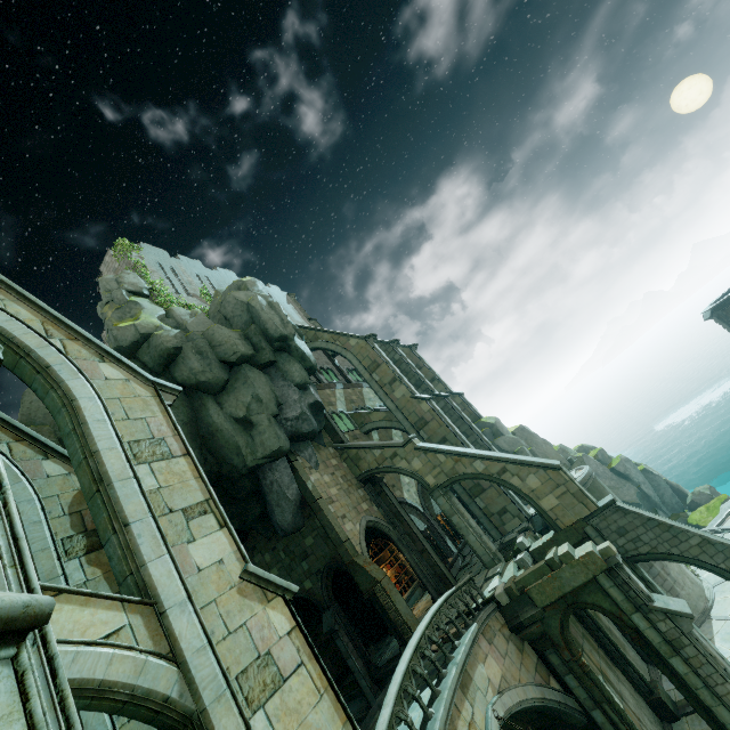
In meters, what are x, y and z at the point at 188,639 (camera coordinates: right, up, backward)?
(-3.13, -4.87, -6.48)

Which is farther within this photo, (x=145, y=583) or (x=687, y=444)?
(x=687, y=444)

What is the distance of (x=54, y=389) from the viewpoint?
834 centimetres

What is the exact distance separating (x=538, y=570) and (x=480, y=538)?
5.13m

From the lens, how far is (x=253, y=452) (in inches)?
734

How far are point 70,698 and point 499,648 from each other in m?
14.7

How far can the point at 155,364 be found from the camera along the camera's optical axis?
1938 cm

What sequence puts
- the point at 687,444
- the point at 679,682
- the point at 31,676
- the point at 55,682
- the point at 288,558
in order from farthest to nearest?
the point at 687,444 > the point at 288,558 > the point at 679,682 > the point at 55,682 > the point at 31,676

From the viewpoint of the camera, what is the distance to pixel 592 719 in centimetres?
1291

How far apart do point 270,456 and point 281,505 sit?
258cm

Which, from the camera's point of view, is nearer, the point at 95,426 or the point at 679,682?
the point at 95,426

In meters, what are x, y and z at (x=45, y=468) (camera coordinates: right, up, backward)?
(-9.52, -3.07, -10.86)

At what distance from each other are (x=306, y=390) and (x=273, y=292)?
67.2ft

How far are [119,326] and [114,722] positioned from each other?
17353mm

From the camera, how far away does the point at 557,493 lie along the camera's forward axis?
1708cm

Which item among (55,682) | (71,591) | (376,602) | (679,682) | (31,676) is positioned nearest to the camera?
(31,676)

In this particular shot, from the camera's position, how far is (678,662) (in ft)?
38.6

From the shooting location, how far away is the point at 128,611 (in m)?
6.29

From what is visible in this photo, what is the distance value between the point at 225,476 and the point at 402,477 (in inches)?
486

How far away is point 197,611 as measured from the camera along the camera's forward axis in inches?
271

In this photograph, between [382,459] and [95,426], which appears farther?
[382,459]

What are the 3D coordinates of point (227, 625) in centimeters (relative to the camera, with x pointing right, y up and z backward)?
(-268, -509, -712)

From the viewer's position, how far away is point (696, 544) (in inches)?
577
